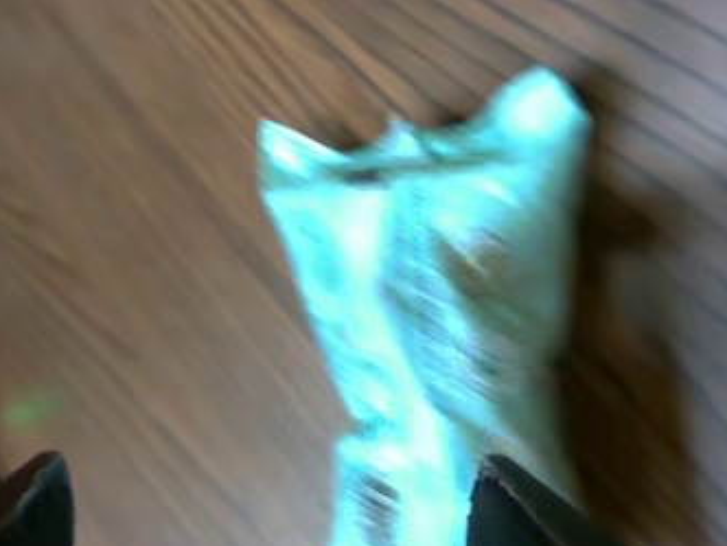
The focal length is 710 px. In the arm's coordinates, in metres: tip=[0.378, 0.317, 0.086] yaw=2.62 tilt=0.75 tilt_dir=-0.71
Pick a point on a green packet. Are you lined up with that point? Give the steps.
Green packet: pixel (421, 220)
Spot straight below the gripper: (474, 347)
Gap right in the image ≈ -0.014 m
Gap up in the image ≈ 0.022 m
Image right, in the arm's axes = (cos(yaw), sin(yaw)) = (cos(2.62), sin(2.62)) = (-0.867, 0.498)
Image up, in the arm's axes = (-sin(yaw), cos(yaw)) = (-0.498, -0.867)
Move = gap right × image right + gap up × image up = -0.014 × (-0.867, 0.498) + 0.022 × (-0.498, -0.867) = (0.001, -0.026) m
Goal = tip + move = (0.378, 0.317) + (0.001, -0.026) = (0.379, 0.291) m
Distance to move = √(0.001² + (-0.026)²) = 0.026 m
Lined up (within 0.02 m)? 0.026 ≥ 0.02, so no
